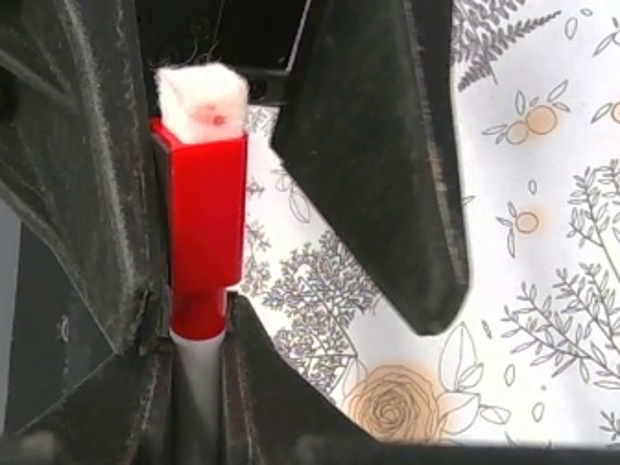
Estimate the distance from the camera to the point at column 458, row 438. Measure in m.
From where the picture was taken, the point at column 458, row 438 is about 0.265 m away.
I need to know if the point at column 58, row 279 is closer than 0.8 m to the camera.
Yes
Measure how much further back the point at column 364, row 279 is relative to the point at column 74, row 427. Measure in m.
The camera's distance to the point at column 364, row 279 is greater than its distance to the point at column 74, row 427 by 0.234 m.
camera to the point at column 95, row 447 distance pls
Measure in m.
The camera sees the point at column 95, row 447 at a depth of 0.072 m.
Quick one: depth of the point at column 95, row 59 in m?
Looking through the camera, the point at column 95, row 59 is about 0.099 m away.
Find the depth of the point at column 35, row 264. Measure in m.
The estimated depth of the point at column 35, row 264 from the camera is 0.460 m.
Measure the straight-line distance from the point at column 95, row 59 to the point at column 364, row 279. Measure in m.
The distance of the point at column 95, row 59 from the point at column 364, row 279 is about 0.224 m.
What's the distance between the point at column 95, row 447 and the point at column 74, row 427 in m?
The distance from the point at column 95, row 447 to the point at column 74, row 427 is 0.008 m.
